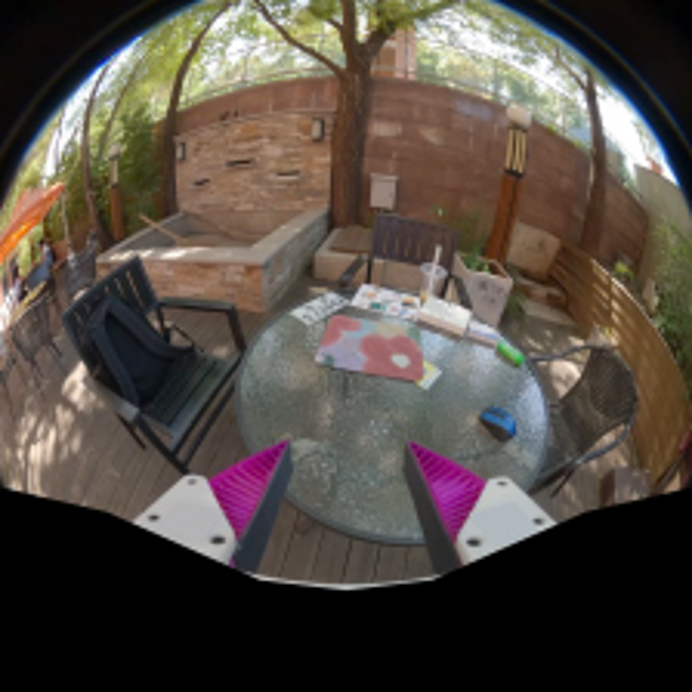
How far away does the dark chair located at (149, 347) sit from the point where this was shot (centimeters)? A rough figure will do. Don't use digits.

eighty-four centimetres

The low brick bench located at (233, 264) — depth (centimeters)? A rough figure will do. Don't use digits.

one hundred eighty centimetres

The brick wall located at (307, 162) — depth (centimeters)? A rough figure will do. Don't use digits.

two hundred seventy-six centimetres

Depth-wise, the surface at (276, 362) or the surface at (217, 159): which comes first?

the surface at (276, 362)

Can you tell me which is farther away, the surface at (557, 471) or the surface at (335, 486)?

the surface at (557, 471)

the surface at (279, 298) further from lens than the surface at (350, 180)

no

How much distance separates the camera from the surface at (430, 239) (centimeters)? A rough figure will do. Don't use digits.

one hundred thirty-six centimetres

Estimate, in the real 3D scene, the distance from the surface at (276, 362) to the low brick bench located at (233, 264). Measure in centimeters. A rough figure will do. Don't use digits.

one hundred fifty centimetres

